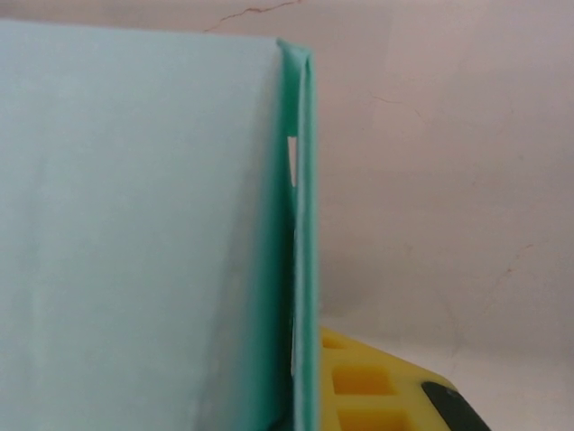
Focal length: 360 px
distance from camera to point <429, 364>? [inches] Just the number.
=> 5.3
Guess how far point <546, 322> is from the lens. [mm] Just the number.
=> 131
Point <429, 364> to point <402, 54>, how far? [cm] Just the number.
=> 13.1
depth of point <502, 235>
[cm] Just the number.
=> 13.9
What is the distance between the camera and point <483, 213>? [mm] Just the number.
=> 141
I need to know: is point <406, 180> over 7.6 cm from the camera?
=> yes
